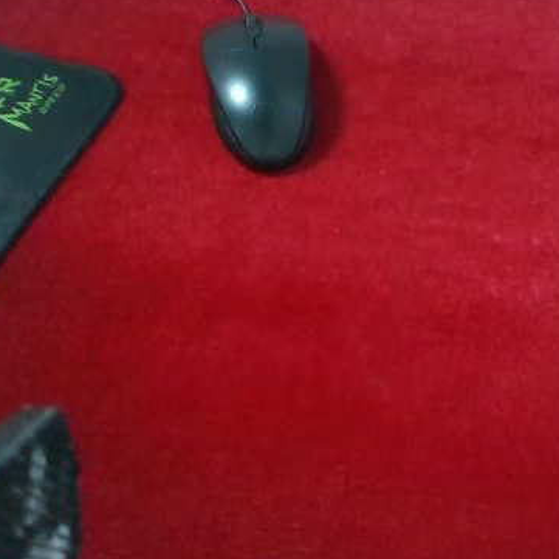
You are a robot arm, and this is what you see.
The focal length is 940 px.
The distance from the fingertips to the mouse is 39.2 cm.
